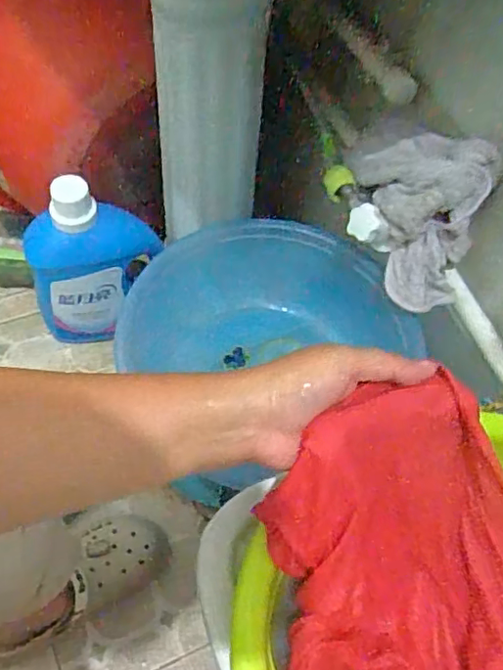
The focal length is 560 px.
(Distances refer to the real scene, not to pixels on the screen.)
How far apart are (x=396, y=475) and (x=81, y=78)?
0.63m

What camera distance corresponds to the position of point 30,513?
0.31m

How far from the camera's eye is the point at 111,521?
0.75 metres

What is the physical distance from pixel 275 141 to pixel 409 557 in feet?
1.92

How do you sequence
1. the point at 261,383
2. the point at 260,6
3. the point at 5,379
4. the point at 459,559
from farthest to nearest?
the point at 260,6 → the point at 459,559 → the point at 261,383 → the point at 5,379

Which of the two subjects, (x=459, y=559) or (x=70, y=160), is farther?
(x=70, y=160)

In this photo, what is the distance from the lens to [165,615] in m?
0.73

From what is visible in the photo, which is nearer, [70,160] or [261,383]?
[261,383]

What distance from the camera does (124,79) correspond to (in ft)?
2.36

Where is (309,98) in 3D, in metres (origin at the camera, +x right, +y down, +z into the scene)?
(0.071, -0.290, 0.731)

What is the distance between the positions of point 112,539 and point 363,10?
0.69m

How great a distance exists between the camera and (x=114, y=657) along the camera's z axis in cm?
70.6

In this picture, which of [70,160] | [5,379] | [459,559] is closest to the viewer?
[5,379]

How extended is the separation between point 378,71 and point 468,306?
301 millimetres

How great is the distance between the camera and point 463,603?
1.220ft

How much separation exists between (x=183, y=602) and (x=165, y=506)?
135mm

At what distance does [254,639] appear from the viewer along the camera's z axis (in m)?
0.34

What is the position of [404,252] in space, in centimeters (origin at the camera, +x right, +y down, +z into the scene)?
(15.9, -8.4, 60.3)

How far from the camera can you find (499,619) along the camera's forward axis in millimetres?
363

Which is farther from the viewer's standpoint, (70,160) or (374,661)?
(70,160)

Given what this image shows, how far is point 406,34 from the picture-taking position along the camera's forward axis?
646mm

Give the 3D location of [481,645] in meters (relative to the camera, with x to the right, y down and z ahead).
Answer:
(0.154, 0.207, 0.363)

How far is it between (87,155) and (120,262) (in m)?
0.15
